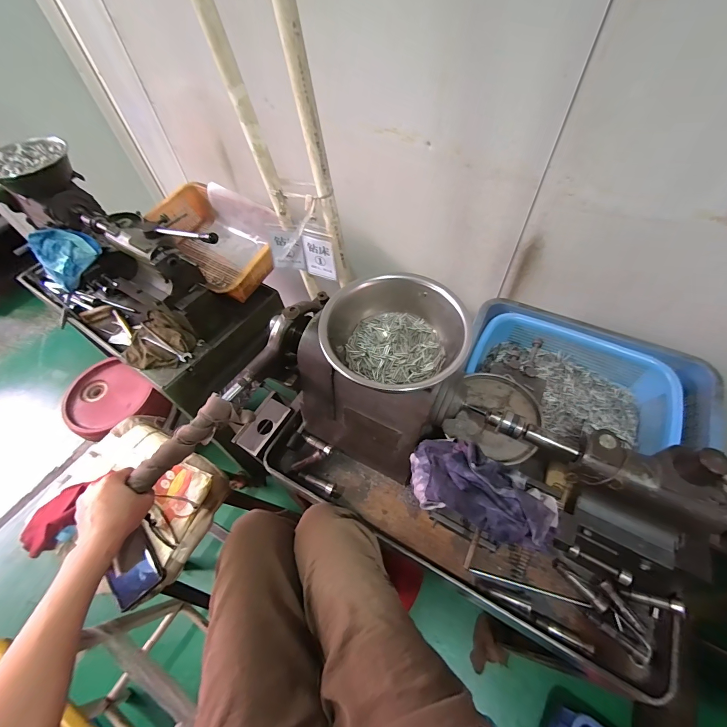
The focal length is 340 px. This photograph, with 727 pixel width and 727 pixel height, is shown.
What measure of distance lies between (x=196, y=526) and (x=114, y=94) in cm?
141.6

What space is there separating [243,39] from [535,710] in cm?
179.7

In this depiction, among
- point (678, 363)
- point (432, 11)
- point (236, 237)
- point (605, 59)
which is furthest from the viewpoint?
point (236, 237)

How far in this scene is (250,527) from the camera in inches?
19.18

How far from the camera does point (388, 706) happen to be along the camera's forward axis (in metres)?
0.354

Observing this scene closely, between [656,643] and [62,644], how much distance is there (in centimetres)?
73.7

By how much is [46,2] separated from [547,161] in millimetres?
1401

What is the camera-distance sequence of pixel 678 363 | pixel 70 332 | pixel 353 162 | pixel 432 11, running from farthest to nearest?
pixel 70 332, pixel 353 162, pixel 678 363, pixel 432 11

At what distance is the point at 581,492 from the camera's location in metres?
0.473

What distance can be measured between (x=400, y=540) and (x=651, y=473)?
1.248 ft

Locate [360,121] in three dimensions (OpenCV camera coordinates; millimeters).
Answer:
(-7, -520, 736)

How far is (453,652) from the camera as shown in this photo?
3.337 ft

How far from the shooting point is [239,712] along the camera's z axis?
36.4 centimetres

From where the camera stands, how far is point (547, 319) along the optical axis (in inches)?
27.12

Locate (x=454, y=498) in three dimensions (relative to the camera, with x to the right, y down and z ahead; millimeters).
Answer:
(109, 163, 412)

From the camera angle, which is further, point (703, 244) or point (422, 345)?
point (703, 244)

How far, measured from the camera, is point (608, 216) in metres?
0.590

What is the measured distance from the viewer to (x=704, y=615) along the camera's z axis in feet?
3.072

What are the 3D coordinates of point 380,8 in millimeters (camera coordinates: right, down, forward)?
(28, -593, 572)

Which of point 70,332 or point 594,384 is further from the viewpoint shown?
point 70,332

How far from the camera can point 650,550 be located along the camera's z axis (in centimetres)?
43.1

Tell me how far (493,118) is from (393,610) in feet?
2.497
